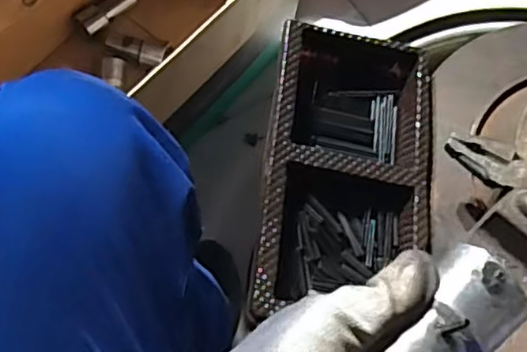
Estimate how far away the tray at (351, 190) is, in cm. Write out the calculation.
Edges: (295, 20), (256, 323)
Actual size ≈ 22.7 cm
Size in the image = √((295 - 256)² + (323 - 20)²) = 305 px
Focal length ≈ 610 px
Distance = focal length × actual size / size in the image = 610 × 22.7 / 305 = 45.4 cm
